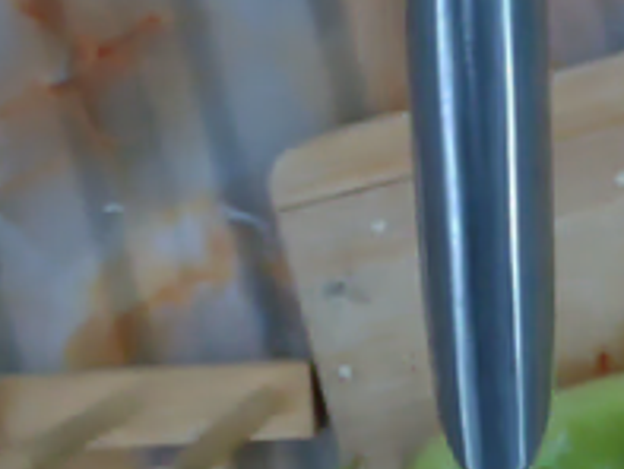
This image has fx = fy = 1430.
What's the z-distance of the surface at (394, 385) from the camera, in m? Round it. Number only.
0.40
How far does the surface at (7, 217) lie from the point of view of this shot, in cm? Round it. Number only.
44
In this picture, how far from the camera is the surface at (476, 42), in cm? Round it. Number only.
15
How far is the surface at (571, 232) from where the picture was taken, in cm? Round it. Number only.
39
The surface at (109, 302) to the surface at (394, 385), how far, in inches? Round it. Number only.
4
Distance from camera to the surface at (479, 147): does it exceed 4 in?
yep
